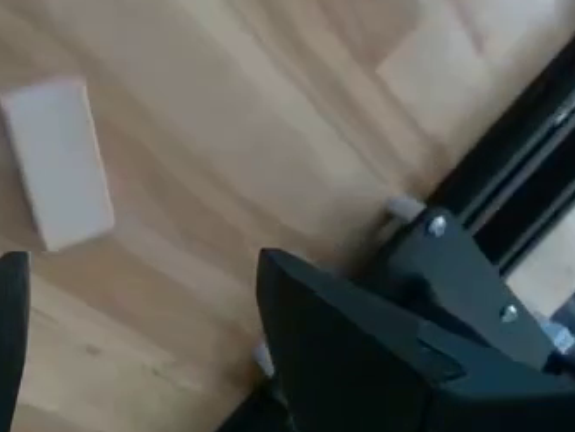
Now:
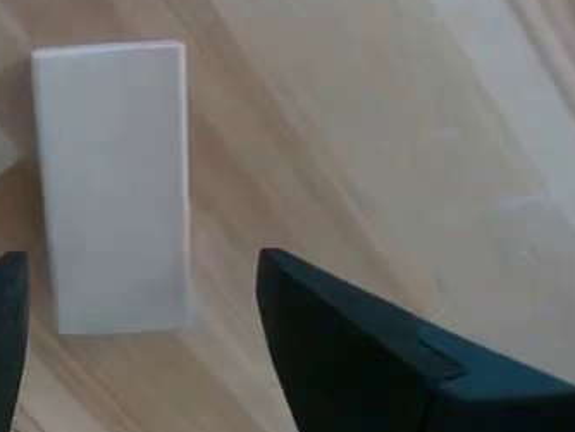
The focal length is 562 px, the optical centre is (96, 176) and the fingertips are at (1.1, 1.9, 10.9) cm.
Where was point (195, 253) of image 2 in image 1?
[107, 187]
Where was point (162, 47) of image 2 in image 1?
[71, 83]
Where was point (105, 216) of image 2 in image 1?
[61, 182]
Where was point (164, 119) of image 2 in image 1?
[83, 124]
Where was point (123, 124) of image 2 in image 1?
[61, 131]
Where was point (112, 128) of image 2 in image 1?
[56, 134]
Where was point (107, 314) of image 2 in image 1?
[73, 233]
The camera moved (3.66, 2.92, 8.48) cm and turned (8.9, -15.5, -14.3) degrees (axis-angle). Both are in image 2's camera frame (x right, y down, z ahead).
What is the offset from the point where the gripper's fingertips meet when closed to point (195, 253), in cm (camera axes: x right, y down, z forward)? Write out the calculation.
Same point in image 1: (107, 187)
Lens distortion: small
With the camera's turn undone = (107, 187) rotated by (-8.9, 15.5, 14.3) degrees = (249, 300)
Parallax in x = 249 − 195 = 54 px
Pixels from centre = 249 − 96 = 153 px
Depth = (focal length × move right − pixels from centre × move ahead) ÷ parallax = (562 × 3.66 − 153 × 8.48) ÷ 54 = (2056.92 − 1297.44) ÷ 54 = 759.48 ÷ 54 = 14.1 cm
Right of the camera = (x − centre x) × depth ÷ focal length = (195 − 96) × 14.1 ÷ 562 = 2.5 cm
Down from the camera = (y − centre y) × depth ÷ focal length = (253 − 176) × 14.1 ÷ 562 = 1.9 cm
From the fingertips = (right, down, depth) − fingertips = (2.5, 1.9, 14.1) − (1.1, 1.9, 10.9) = (1.4, 0.0, 3.2) cm
Would closing now pinch that exact spot? no
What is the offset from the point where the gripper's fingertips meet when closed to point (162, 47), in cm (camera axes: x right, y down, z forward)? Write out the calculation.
Same point in image 1: (71, 83)
Lens distortion: small
With the camera's turn undone = (71, 83) rotated by (-8.9, 15.5, 14.3) degrees = (237, 185)
Parallax in y = 185 − 47 = 138 px
Pixels from centre = 185 − 176 = 9 px
Depth = (focal length × move down − pixels from centre × move ahead) ÷ parallax = (562 × 2.92 − 9 × 8.48) ÷ 138 = (1641.04 − 76.32) ÷ 138 = 1564.72 ÷ 138 = 11.3 cm
Right of the camera = (x − centre x) × depth ÷ focal length = (162 − 96) × 11.3 ÷ 562 = 1.3 cm
Down from the camera = (y − centre y) × depth ÷ focal length = (47 − 176) × 11.3 ÷ 562 = -2.6 cm
From the fingertips = (right, down, depth) − fingertips = (1.3, -2.6, 11.3) − (1.1, 1.9, 10.9) = (0.2, -4.5, 0.4) cm
Would closing now pinch that exact spot? no
